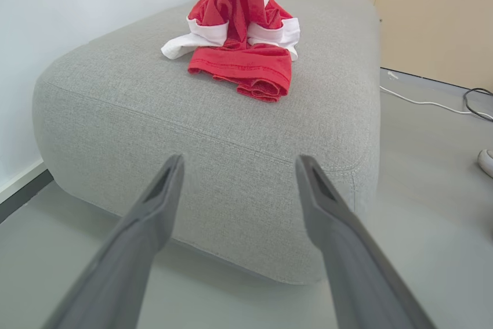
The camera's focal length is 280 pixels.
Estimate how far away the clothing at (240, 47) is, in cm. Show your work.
True span ≈ 14.8 cm
Edge pixels: (217, 80), (275, 2)
Span in pixels = sqrt((275 - 217)^2 + (80 - 2)^2) = 97 px
Distance = focal length * true span / span in pixels = 280 * 14.8 / 97 = 42.7 cm
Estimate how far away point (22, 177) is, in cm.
59.7
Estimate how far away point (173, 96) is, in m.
0.394
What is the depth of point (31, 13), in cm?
50.7
